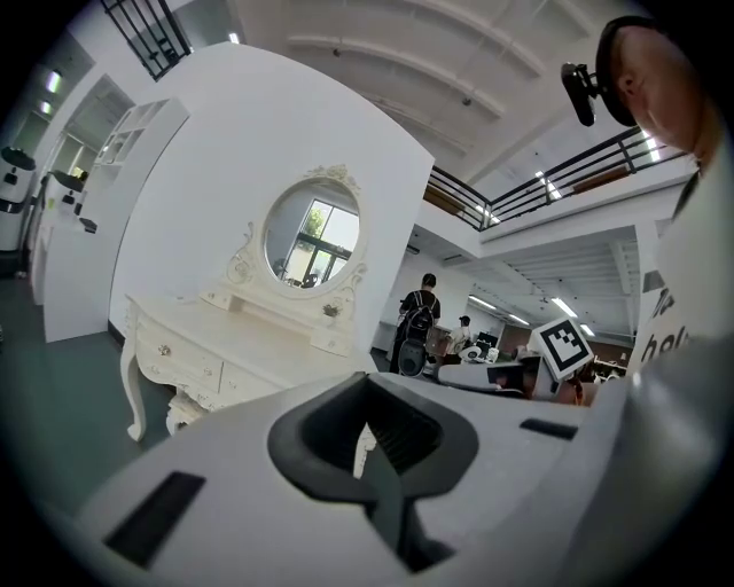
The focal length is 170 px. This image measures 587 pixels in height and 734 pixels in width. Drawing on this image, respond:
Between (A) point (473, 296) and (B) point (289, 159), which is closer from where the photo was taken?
(B) point (289, 159)

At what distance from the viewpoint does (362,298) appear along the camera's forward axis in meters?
0.851

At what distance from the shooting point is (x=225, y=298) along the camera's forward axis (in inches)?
23.90

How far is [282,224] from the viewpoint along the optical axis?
786 millimetres

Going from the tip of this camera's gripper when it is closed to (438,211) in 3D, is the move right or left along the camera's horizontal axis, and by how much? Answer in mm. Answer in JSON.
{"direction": "right", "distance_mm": 1167}

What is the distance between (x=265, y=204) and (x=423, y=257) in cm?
362.6

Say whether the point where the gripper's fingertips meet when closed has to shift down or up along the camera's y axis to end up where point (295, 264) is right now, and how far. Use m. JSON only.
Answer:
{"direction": "up", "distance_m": 0.177}

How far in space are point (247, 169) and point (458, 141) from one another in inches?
228.11

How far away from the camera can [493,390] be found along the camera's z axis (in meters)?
0.154

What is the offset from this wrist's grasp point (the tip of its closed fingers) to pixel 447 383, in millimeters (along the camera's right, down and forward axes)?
(96, 69, 86)

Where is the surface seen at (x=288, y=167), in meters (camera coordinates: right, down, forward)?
(-0.417, -0.643, 0.754)

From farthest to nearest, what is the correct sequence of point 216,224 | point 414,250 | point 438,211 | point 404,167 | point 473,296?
point 473,296 → point 414,250 → point 438,211 → point 404,167 → point 216,224

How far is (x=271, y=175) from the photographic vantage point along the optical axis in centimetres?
74.2

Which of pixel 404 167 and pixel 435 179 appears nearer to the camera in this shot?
pixel 404 167

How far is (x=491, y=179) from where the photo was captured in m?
3.588

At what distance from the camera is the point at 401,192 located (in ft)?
2.897

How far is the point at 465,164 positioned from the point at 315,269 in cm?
575.6

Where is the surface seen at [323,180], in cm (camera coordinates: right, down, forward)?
(-22.2, -55.7, 78.2)

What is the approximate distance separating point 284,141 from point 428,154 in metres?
0.887

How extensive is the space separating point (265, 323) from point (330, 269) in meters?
0.393

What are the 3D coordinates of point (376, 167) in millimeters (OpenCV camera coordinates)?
(52, -681, 848)

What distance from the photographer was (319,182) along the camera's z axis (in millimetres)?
796

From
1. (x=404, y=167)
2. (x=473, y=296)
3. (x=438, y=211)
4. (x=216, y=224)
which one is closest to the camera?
(x=216, y=224)

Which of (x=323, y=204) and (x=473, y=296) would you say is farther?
(x=473, y=296)

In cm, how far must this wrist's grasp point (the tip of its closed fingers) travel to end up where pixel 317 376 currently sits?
43.5

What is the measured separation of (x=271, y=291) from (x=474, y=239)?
3.295 m

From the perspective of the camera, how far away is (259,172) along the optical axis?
0.733m
